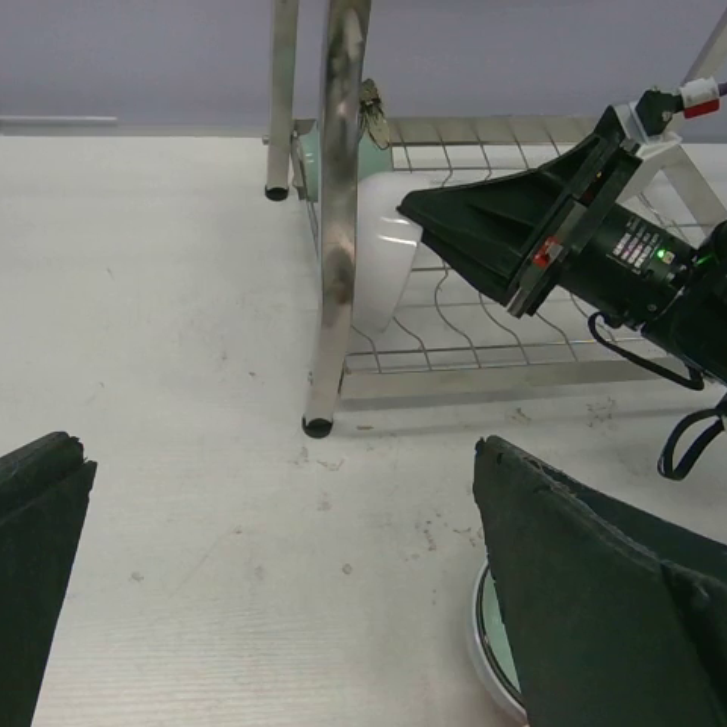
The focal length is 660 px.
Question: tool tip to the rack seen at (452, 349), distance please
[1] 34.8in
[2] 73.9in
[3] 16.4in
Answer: 3

